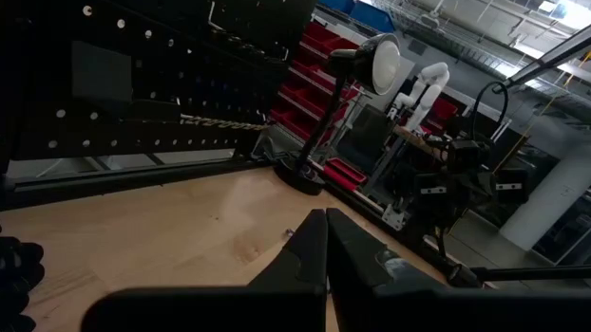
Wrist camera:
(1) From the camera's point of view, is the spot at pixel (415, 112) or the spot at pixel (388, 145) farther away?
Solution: the spot at pixel (388, 145)
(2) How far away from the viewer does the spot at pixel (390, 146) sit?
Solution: 305 cm
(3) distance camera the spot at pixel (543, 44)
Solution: 340 cm
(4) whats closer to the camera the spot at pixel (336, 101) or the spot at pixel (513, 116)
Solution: the spot at pixel (336, 101)
